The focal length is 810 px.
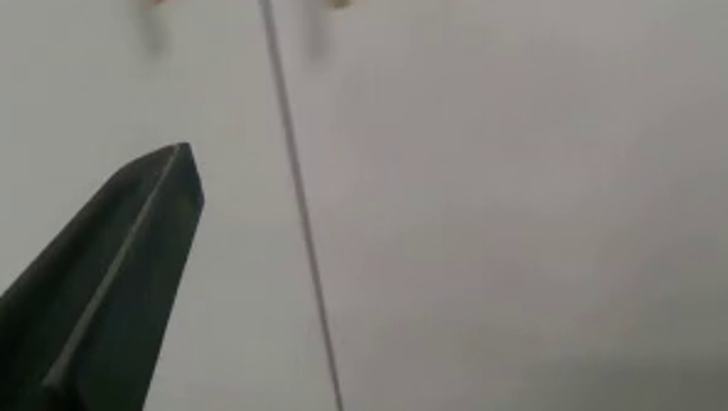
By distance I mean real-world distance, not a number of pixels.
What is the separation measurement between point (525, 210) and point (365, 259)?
0.345ft

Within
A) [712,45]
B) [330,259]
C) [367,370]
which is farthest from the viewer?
[367,370]

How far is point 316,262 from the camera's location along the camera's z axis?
0.50 m

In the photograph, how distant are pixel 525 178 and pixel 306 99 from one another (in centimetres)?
12.4

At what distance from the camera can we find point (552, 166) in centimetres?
42.1

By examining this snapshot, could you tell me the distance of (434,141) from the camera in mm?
418

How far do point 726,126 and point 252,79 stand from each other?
238 millimetres

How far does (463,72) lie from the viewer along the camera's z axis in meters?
0.38

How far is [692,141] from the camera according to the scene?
0.40 m

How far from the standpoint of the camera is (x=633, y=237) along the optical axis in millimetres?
453

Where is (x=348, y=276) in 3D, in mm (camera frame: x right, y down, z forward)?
(-9, 45, 509)

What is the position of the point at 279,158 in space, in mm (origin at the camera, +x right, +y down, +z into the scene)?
(-45, -25, 441)

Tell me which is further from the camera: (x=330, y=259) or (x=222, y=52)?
(x=330, y=259)

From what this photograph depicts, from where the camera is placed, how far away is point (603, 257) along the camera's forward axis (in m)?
0.47

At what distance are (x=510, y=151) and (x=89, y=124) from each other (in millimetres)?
222

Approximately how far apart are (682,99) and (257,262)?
0.886 feet

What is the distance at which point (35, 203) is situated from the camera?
19.24 inches

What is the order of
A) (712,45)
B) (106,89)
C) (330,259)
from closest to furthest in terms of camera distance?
(712,45) → (106,89) → (330,259)

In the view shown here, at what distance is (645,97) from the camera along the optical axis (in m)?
0.38

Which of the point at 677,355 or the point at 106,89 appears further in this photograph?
the point at 677,355

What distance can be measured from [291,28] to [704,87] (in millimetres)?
199

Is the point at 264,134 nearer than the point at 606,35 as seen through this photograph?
No

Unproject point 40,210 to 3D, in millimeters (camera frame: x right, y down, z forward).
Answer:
(-190, 3, 492)
